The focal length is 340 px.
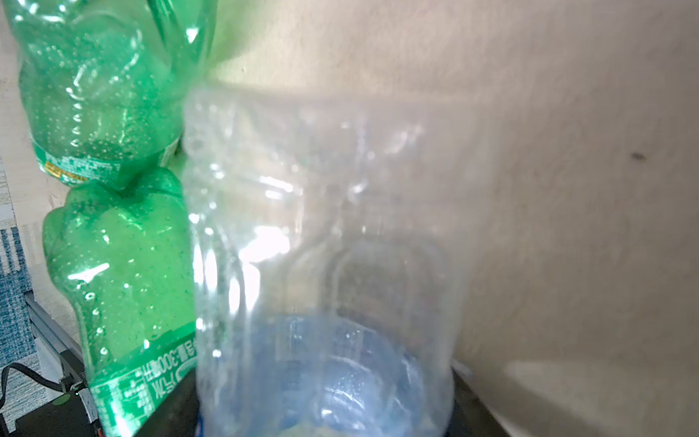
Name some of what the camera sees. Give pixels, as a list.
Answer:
- clear bottle (322, 235)

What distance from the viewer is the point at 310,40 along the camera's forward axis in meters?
0.104

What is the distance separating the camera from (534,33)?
7.5cm

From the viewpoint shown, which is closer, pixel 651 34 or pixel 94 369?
pixel 651 34

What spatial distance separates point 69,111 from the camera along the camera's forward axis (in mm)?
99

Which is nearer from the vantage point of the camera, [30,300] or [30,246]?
[30,246]

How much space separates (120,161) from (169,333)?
0.210 ft

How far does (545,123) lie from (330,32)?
63mm

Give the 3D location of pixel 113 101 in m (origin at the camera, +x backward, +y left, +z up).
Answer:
(-0.097, 0.074, 0.034)

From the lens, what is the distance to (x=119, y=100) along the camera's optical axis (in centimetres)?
9.7

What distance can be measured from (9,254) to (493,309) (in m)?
0.722

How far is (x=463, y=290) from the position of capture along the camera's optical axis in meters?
0.100

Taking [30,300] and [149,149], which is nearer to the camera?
[149,149]

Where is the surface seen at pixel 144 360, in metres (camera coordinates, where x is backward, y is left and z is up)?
(-0.118, 0.073, -0.047)

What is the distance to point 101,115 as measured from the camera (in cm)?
10.2

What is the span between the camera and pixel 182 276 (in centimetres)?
12.8

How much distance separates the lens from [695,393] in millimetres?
78

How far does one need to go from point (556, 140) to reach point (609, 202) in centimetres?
1.6
